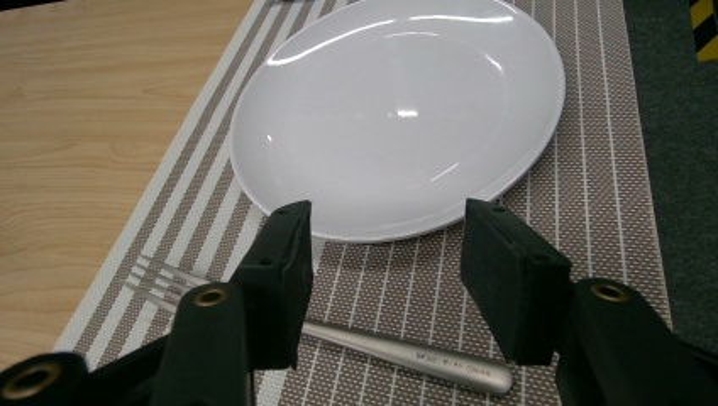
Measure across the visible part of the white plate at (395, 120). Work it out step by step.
Real span ≈ 19.5 cm
Edges: (232, 120), (556, 120)
Span in pixels = 556 - 232 = 324 px
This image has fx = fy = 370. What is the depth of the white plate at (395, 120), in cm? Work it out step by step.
Depth = focal length · real span / span in pixels = 370 · 19.5 / 324 = 22.3 cm
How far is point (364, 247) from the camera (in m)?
0.196
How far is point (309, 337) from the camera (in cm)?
18.0
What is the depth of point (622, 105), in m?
0.200
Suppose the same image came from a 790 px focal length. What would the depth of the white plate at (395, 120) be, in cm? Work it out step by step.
Depth = focal length · real span / span in pixels = 790 · 19.5 / 324 = 47.5 cm
